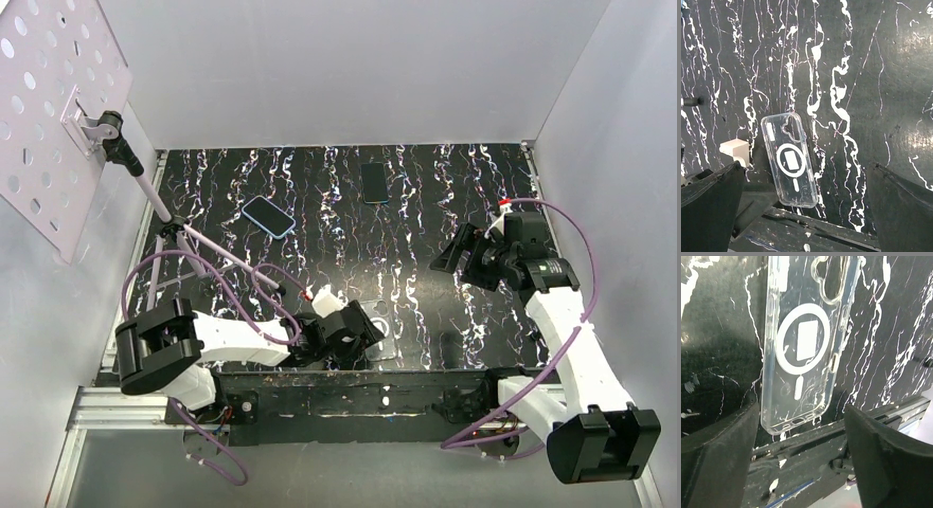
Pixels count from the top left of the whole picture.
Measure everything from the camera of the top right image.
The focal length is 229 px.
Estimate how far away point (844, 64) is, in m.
0.281
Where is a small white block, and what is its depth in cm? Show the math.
Pixel: (734, 150)
Endpoints: (732, 158), (744, 141)
Size in the image = √((744 − 732)² + (158 − 141)²) = 21 px
Real size ≈ 3.7 cm
Distance from the camera = focal length × real size ÷ size in the image = 229 × 3.7 ÷ 21 = 40.3 cm
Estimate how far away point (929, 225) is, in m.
0.072
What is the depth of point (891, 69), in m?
0.253
